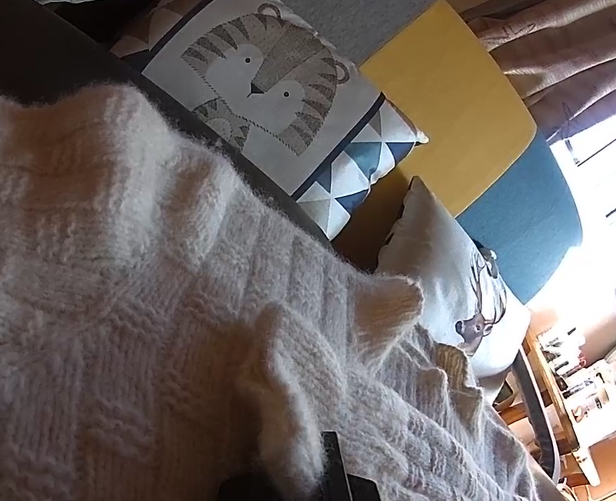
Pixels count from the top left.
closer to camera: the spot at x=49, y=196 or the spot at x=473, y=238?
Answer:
the spot at x=49, y=196
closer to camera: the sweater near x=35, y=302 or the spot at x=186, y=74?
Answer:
the sweater near x=35, y=302
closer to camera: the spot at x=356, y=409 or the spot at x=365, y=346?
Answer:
the spot at x=356, y=409
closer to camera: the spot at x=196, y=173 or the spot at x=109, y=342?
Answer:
the spot at x=109, y=342
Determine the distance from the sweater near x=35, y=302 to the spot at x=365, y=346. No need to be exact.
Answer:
around 157mm
